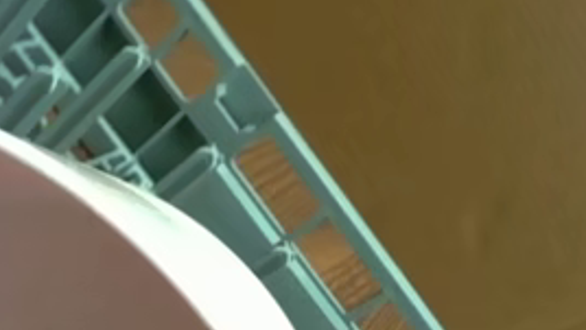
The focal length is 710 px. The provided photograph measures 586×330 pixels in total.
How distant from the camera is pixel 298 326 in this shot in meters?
0.371

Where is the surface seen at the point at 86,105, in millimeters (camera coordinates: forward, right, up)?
(323, -90, 25)

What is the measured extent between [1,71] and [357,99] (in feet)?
0.884

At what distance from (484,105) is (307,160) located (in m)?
0.206

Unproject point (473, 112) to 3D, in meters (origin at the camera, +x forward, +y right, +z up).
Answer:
(0.510, 0.131, 0.037)

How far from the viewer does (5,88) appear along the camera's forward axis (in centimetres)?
35.5

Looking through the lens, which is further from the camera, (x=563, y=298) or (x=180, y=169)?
(x=563, y=298)

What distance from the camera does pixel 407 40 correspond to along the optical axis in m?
0.520

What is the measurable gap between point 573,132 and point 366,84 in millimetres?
155

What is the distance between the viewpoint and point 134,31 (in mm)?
367

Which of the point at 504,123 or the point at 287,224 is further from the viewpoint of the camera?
the point at 504,123

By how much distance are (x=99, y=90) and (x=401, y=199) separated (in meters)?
0.291

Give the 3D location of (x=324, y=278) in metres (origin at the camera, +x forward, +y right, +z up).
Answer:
(0.377, 0.018, -0.061)

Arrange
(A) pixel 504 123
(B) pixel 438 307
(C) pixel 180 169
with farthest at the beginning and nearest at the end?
(B) pixel 438 307, (A) pixel 504 123, (C) pixel 180 169

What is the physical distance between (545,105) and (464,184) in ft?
0.267

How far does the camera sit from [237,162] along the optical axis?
1.211ft

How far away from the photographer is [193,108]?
0.365 metres

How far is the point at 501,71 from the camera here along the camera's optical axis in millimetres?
495

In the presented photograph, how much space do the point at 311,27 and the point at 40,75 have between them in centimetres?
31.6

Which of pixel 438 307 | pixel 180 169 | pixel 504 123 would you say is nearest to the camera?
pixel 180 169

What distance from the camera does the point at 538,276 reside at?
51.4 centimetres

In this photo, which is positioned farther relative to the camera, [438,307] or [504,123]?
[438,307]

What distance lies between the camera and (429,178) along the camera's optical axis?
0.534 metres
